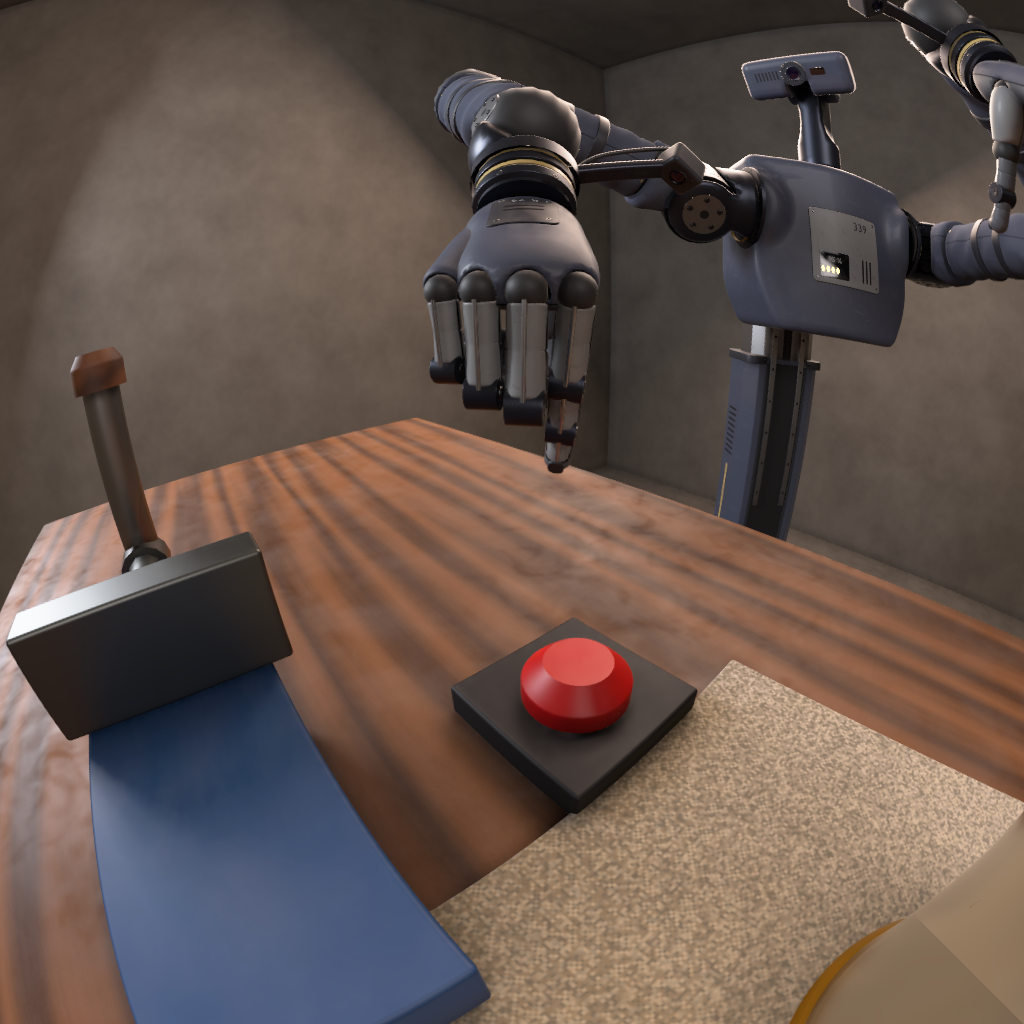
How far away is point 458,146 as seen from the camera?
1.638 metres

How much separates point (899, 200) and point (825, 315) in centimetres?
165.8

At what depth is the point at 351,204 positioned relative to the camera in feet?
4.841

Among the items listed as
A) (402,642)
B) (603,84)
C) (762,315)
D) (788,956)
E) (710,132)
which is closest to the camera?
(788,956)

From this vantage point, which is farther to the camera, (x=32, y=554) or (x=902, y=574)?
(x=902, y=574)

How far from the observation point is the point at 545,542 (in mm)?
386

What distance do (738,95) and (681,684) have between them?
2.644 m

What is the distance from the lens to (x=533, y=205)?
200 mm

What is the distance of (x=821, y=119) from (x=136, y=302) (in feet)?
6.021

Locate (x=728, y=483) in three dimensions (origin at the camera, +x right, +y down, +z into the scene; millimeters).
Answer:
(428, -56, 874)

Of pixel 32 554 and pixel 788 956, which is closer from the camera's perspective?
pixel 788 956

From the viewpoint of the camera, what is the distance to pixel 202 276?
123.4cm

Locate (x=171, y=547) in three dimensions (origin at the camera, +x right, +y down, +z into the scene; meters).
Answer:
(-0.336, 0.035, 0.386)

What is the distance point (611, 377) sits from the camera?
2726 millimetres

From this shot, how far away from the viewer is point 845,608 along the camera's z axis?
277mm

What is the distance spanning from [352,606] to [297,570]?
0.077m

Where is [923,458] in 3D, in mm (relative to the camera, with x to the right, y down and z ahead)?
(1753, -228, 1482)

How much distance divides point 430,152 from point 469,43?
68.8cm

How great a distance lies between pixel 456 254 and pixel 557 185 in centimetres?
7.9

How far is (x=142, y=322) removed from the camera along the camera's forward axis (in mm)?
1150

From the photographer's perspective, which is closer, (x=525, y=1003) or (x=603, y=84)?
(x=525, y=1003)

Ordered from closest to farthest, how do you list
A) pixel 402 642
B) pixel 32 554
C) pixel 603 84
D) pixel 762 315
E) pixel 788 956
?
pixel 788 956 → pixel 402 642 → pixel 32 554 → pixel 762 315 → pixel 603 84

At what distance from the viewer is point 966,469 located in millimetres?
1328
